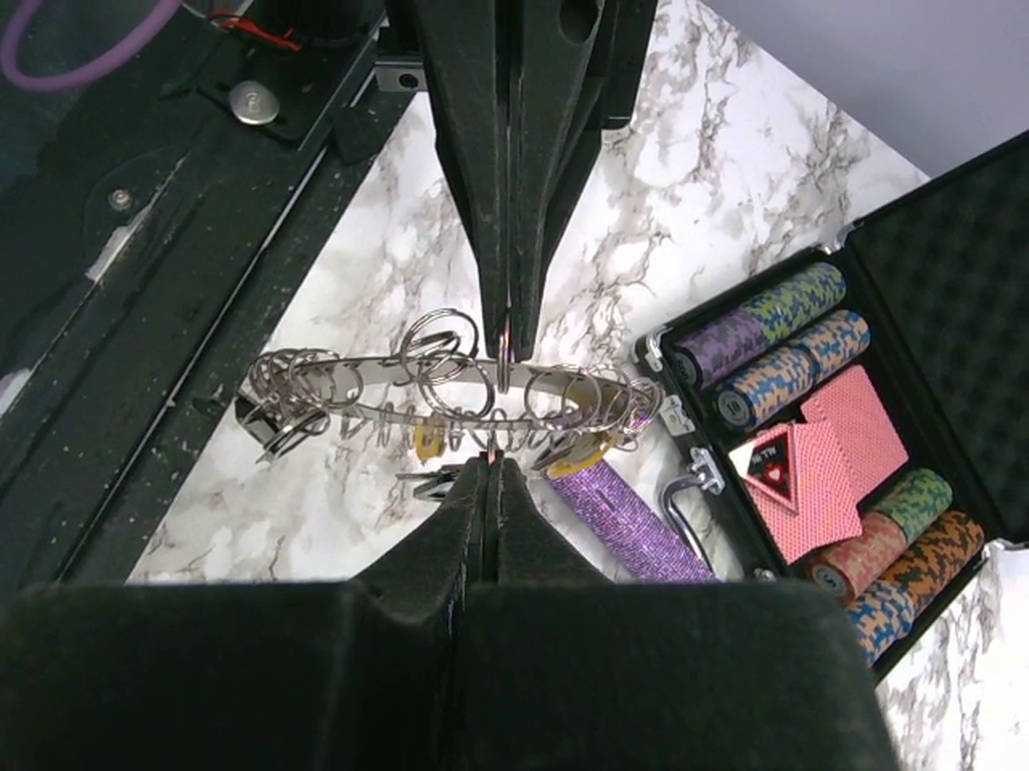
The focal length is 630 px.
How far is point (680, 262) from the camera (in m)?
0.504
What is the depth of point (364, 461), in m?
0.382
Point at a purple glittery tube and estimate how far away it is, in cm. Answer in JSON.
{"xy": [598, 493], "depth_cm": 39.5}
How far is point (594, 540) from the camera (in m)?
0.426
